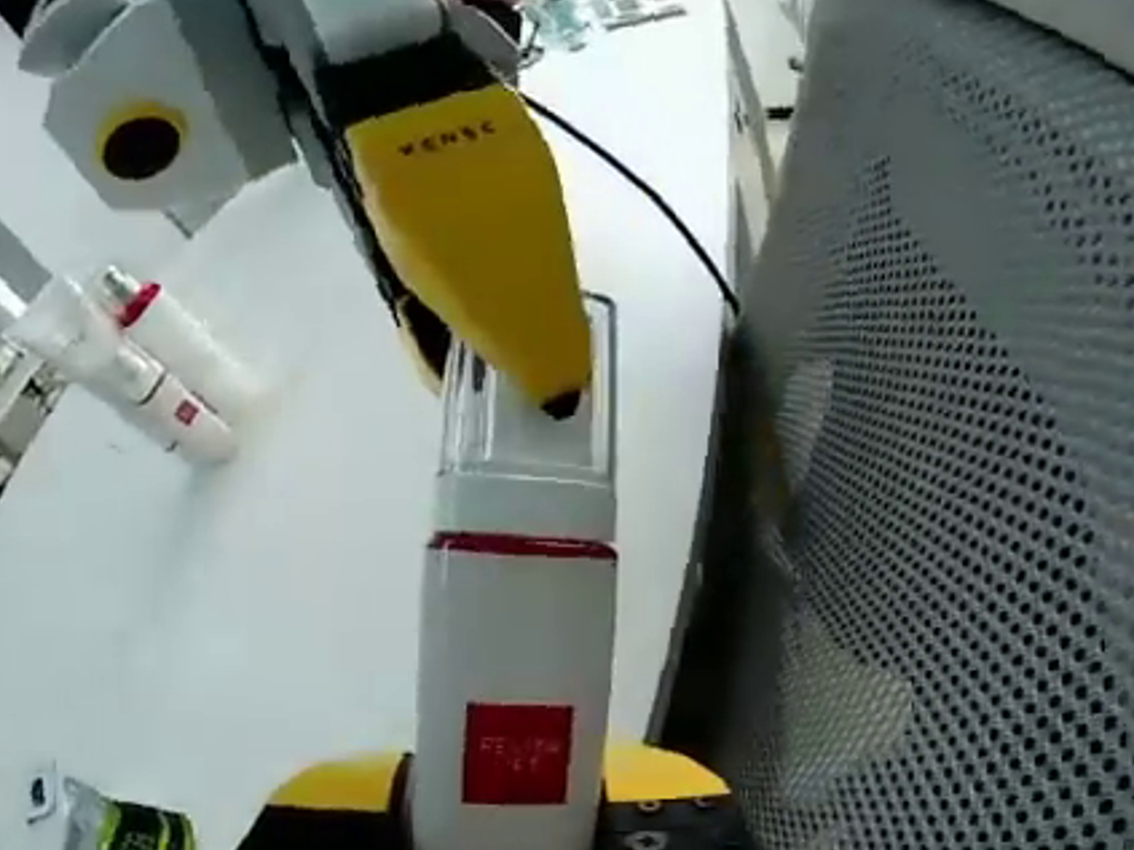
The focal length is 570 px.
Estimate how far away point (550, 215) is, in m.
0.069
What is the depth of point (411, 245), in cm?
7.0
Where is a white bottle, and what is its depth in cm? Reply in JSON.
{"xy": [518, 736], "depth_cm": 7.1}
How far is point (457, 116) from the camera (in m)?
0.067
